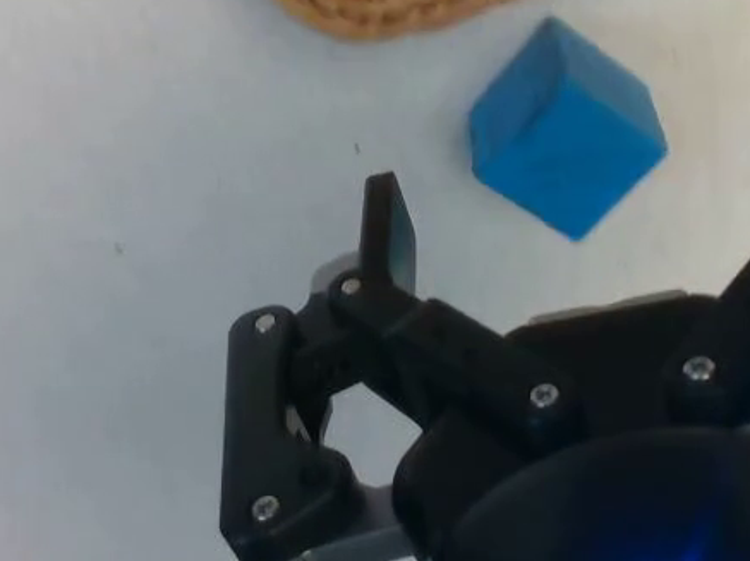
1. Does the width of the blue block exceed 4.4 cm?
yep
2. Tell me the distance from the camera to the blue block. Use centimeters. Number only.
34.9
